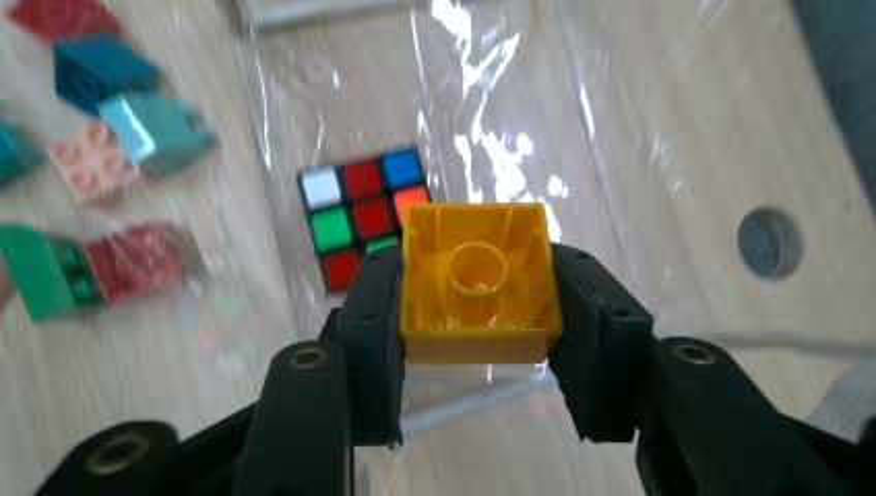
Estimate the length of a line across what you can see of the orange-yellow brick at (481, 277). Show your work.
True size ≈ 3.3 cm
Edge pixels: (481, 205), (481, 362)
Apparent size = 362 - 205 = 157 px
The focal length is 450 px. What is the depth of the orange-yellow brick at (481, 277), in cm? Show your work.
Depth = focal length * true size / apparent size = 450 * 3.3 / 157 = 9.5 cm
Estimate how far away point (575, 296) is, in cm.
8.1
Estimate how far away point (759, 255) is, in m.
0.29
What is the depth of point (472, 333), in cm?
8.6
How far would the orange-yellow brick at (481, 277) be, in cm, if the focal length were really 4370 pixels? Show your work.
Depth = focal length * true size / apparent size = 4370 * 3.3 / 157 = 91.9 cm
